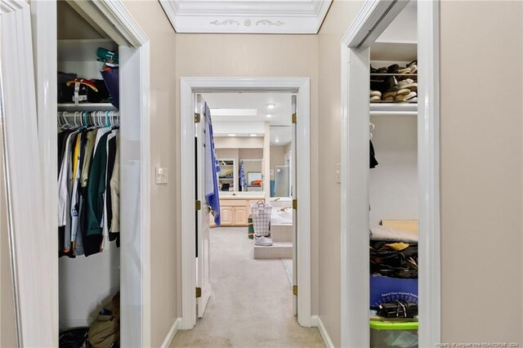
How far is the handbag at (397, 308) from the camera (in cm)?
159.1
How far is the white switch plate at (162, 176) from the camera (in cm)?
179.7
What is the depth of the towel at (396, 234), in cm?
181.5
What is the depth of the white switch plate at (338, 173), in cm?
164.7
